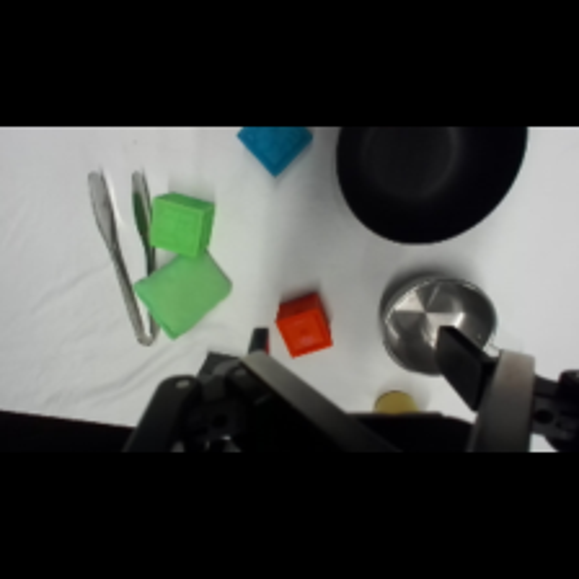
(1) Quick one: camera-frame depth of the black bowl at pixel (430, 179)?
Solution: The black bowl at pixel (430, 179) sits about 14.3 inches away.
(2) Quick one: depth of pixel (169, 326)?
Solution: Pixel (169, 326) sits about 14.9 inches away.
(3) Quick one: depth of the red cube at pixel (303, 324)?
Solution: The red cube at pixel (303, 324) sits about 15.4 inches away.
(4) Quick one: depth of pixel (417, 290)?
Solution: Pixel (417, 290) sits about 16.3 inches away.
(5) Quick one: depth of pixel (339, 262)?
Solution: Pixel (339, 262) sits about 16.2 inches away.
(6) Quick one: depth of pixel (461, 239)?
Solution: Pixel (461, 239) sits about 15.4 inches away.
